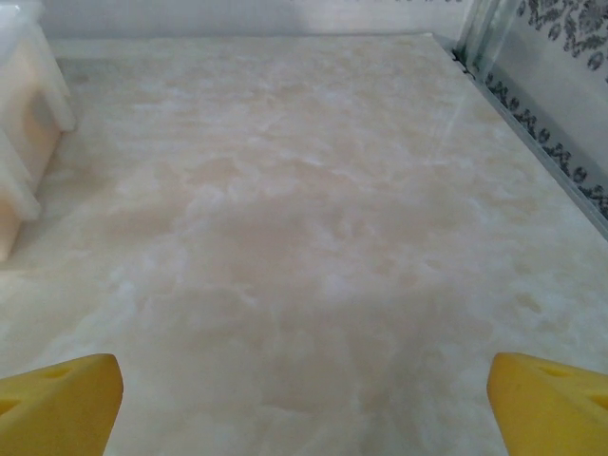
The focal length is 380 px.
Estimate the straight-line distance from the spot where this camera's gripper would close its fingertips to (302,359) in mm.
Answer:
93

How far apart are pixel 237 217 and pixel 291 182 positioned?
0.048 metres

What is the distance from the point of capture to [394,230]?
0.240m

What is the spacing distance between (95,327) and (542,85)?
17.38 inches

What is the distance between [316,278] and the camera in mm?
213

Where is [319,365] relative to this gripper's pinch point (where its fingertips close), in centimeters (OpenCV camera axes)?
(0.7, 2.9, 8.8)

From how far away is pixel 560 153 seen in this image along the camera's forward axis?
0.360 meters

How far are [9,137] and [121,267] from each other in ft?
0.338

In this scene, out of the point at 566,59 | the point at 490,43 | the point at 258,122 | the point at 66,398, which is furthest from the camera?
the point at 490,43

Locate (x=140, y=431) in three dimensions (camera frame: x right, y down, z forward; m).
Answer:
(-0.070, 0.085, 0.158)

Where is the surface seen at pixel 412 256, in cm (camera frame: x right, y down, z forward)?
(6.6, 1.5, 22.7)

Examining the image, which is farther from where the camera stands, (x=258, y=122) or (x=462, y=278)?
(x=258, y=122)

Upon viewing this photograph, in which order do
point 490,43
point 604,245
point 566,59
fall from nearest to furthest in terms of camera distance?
point 604,245 → point 566,59 → point 490,43

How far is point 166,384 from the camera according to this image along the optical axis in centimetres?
17.1

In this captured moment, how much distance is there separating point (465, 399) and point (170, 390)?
13.7cm

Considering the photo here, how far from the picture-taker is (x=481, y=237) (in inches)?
9.46

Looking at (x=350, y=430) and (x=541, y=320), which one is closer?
(x=350, y=430)

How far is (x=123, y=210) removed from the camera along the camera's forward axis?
0.776 ft

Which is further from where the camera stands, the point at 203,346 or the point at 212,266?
the point at 212,266

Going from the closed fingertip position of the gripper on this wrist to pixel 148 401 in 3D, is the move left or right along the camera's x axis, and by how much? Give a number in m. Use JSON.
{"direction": "left", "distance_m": 0.070}

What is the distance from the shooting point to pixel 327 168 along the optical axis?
274 millimetres

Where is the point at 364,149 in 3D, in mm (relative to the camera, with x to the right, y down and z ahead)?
(47, -64, 292)

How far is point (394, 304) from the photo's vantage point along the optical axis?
0.671 ft

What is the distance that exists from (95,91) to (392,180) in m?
0.264

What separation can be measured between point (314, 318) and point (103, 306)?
111 mm

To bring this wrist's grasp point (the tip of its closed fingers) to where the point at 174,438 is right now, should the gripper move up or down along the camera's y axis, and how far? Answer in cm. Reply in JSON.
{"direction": "down", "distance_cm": 5.2}

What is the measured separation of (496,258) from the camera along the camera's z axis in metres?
0.230
